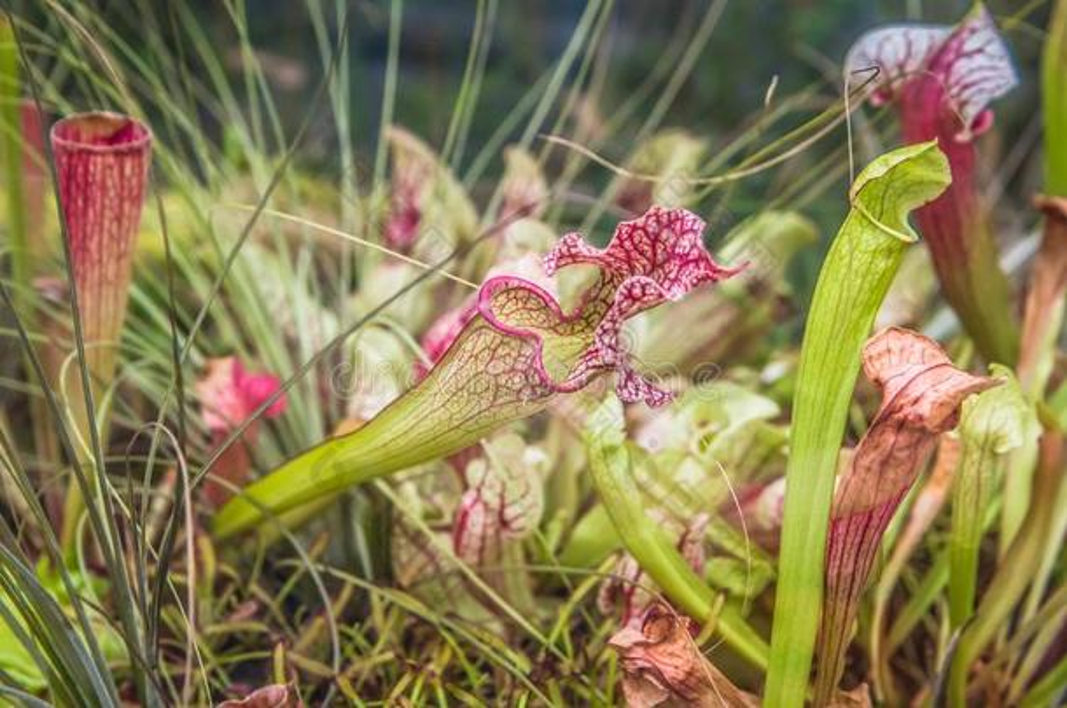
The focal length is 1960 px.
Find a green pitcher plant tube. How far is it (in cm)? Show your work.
Location: (502, 364)
Opposite edges: (224, 537), (702, 243)
Size in the image = sqrt((702 - 224)^2 + (537 - 243)^2) = 561 px
Physical size: about 21.0 cm
Depth = focal length * physical size / size in the image = 1960 * 21.0 / 561 = 73.4 cm
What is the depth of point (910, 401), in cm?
68.3
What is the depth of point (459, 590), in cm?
86.4
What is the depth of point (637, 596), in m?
0.82
